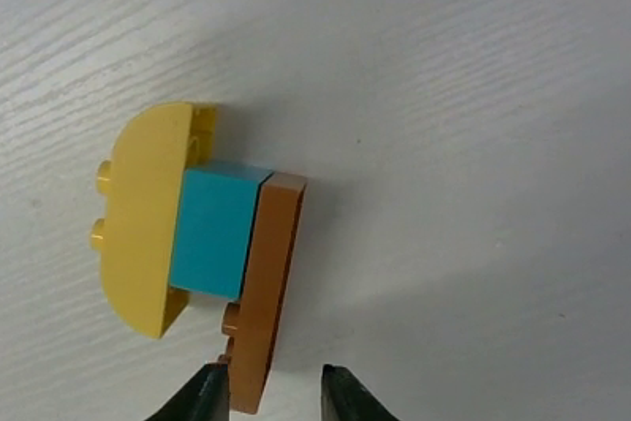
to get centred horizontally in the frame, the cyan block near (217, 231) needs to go right.
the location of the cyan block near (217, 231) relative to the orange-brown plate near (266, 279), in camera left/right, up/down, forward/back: 1.2cm left, 1.2cm up and 0.2cm back
